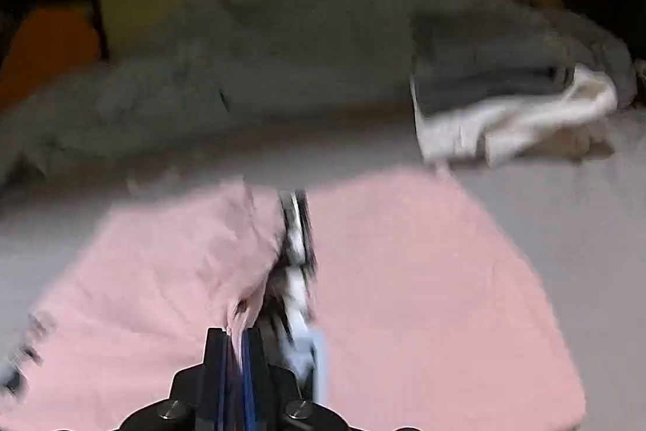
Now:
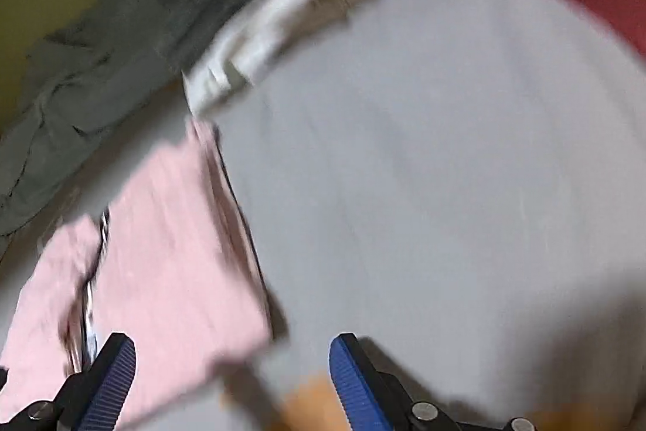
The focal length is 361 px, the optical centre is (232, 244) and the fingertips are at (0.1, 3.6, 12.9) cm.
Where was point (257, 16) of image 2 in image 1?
[524, 110]
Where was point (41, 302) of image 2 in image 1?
[195, 250]
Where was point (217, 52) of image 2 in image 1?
[474, 117]
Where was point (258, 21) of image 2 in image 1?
[522, 116]
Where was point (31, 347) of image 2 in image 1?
[177, 295]
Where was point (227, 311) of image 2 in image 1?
[568, 385]
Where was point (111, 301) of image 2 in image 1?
[341, 309]
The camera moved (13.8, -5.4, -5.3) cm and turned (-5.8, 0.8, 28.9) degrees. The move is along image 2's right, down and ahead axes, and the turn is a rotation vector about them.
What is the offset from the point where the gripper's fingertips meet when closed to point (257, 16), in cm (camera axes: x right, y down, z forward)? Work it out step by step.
In image 1: (524, 110)
Lens distortion: too large to triangulate
Estimated depth ≈ 25.9 cm
Right of the camera ≈ 2.1 cm
Down from the camera ≈ -19.3 cm
Offset = (right, down, depth) - fingertips = (2.1, -19.3, 25.9) - (0.1, 3.6, 12.9) = (2.0, -22.9, 13.0) cm
Between the fingers? no
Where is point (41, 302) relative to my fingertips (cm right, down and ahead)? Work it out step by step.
In image 1: (195, 250)
Lens distortion: too large to triangulate
Estimated depth ≈ 28.2 cm
Right of the camera ≈ -16.8 cm
Down from the camera ≈ 5.1 cm
Offset = (right, down, depth) - fingertips = (-16.8, 5.1, 28.2) - (0.1, 3.6, 12.9) = (-16.9, 1.5, 15.3) cm
Between the fingers? no
